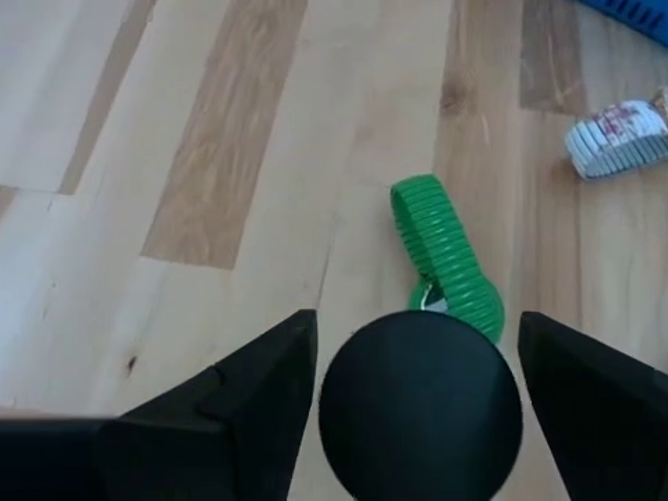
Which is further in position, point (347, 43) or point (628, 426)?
point (347, 43)

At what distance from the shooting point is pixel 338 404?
10.1cm

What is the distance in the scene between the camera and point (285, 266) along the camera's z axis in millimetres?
218

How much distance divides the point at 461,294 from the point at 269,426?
0.387ft

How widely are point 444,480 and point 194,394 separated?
5.8 cm

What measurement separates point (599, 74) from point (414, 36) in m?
0.109

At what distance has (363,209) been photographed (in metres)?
0.226

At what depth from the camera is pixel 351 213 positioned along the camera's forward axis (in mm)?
226

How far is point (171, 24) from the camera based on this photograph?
0.278 metres

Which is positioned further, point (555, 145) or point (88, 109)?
point (88, 109)

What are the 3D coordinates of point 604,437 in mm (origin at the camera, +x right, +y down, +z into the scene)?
(43, 30, 68)

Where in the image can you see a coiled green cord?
(444, 253)

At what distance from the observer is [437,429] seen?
96 millimetres

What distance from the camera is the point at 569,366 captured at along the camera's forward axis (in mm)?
78

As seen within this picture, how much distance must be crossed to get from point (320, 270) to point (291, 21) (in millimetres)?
158

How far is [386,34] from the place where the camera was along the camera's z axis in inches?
10.44

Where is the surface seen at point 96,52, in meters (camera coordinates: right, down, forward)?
(-0.136, -0.114, 0.273)

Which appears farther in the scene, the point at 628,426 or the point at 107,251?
the point at 107,251
